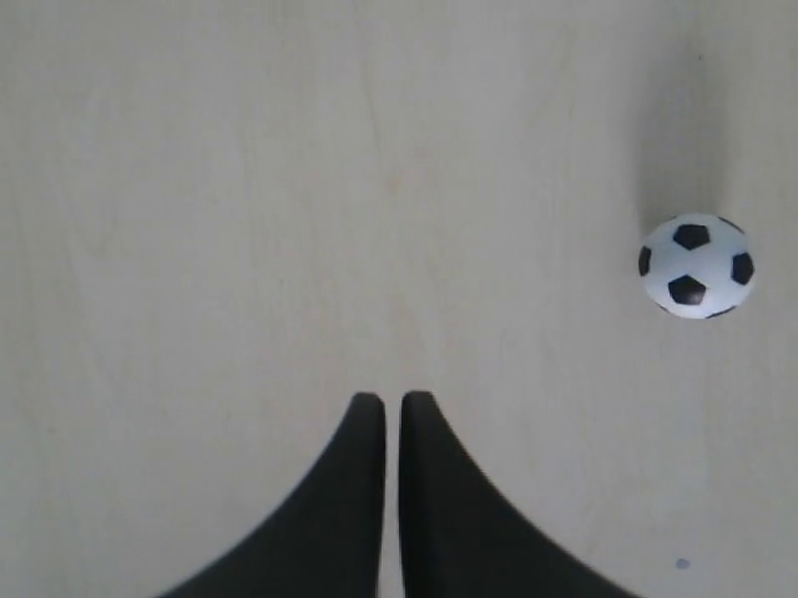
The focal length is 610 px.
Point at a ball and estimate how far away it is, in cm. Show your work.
Location: (693, 262)
Edge pixels: (681, 215), (710, 317)
Span in the image = sqrt((710 - 681)^2 + (317 - 215)^2) = 106 px
Real span ≈ 3.5 cm
Depth = focal length * real span / span in the image = 610 * 3.5 / 106 = 20.1 cm
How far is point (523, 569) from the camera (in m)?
0.063
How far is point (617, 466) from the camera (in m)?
0.235
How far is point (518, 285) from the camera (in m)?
0.237
